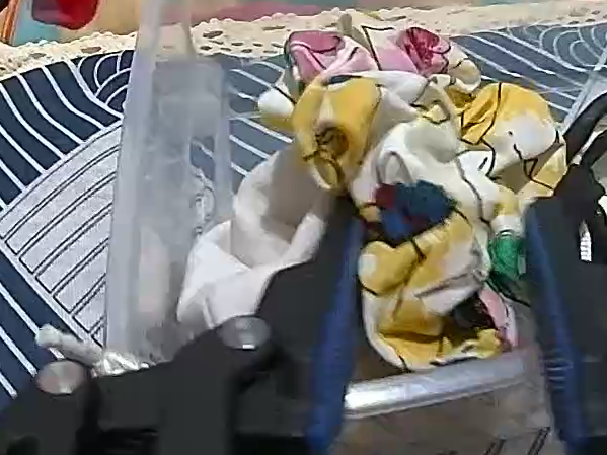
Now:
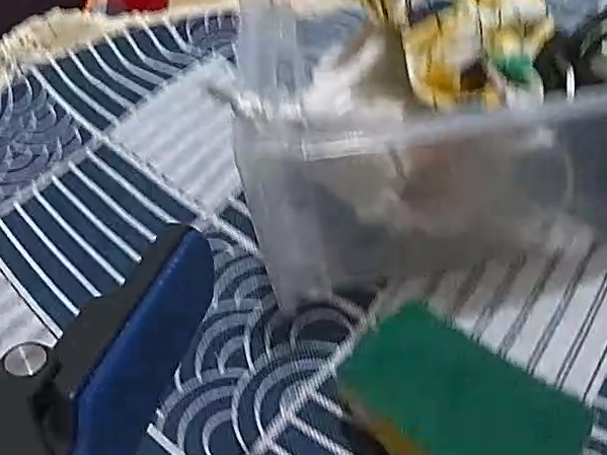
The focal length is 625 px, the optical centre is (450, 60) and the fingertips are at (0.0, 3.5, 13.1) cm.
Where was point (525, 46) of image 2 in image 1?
[524, 192]
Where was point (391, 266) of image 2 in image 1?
out of view
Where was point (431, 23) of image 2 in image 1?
[410, 249]
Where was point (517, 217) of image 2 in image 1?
[493, 409]
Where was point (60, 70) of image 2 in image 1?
out of view
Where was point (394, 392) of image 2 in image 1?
out of view
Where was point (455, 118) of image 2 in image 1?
[428, 375]
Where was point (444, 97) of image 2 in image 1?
[416, 353]
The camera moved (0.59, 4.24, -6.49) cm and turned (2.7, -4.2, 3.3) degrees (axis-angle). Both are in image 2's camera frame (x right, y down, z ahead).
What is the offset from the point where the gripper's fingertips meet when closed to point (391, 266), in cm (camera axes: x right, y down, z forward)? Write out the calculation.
Match in image 1: out of view, so can't triangulate
Depth ~ 19.0 cm
Right of the camera ~ -1.9 cm
Down from the camera ~ 6.5 cm
Offset = (right, down, depth) - fingertips = (-1.9, 6.5, 19.0) - (0.0, 3.5, 13.1) = (-1.9, 3.0, 5.9) cm
If I closed now, would that point be between the fingertips? no
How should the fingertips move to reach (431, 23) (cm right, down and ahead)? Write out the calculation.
Match in image 1: (410, 249)
Lens distortion: small
Corrected for the turn = (410, 249) rotated by (-2.7, 4.2, -3.3) degrees = (468, 282)
Disparity in y = 282 - 23 = 259 px
Pixels from centre = 282 - 60 = 222 px
Depth = (focal length * move down - pixels from centre * move ahead) / disparity = (625 * 4.24 - 222 * (-6.49)) / 259 = (2650 - (-1440.78)) / 259 = 4090.78 / 259 = 15.8 cm
Right of the camera = (x - centre x) * depth / focal length = (431 - 450) * 15.8 / 625 = -0.5 cm
Down from the camera = (y - centre y) * depth / focal length = (23 - 60) * 15.8 / 625 = -0.9 cm
Offset = (right, down, depth) - fingertips = (-0.5, -0.9, 15.8) - (0.0, 3.5, 13.1) = (-0.5, -4.4, 2.7) cm
If I closed now, would that point be between the fingertips? no
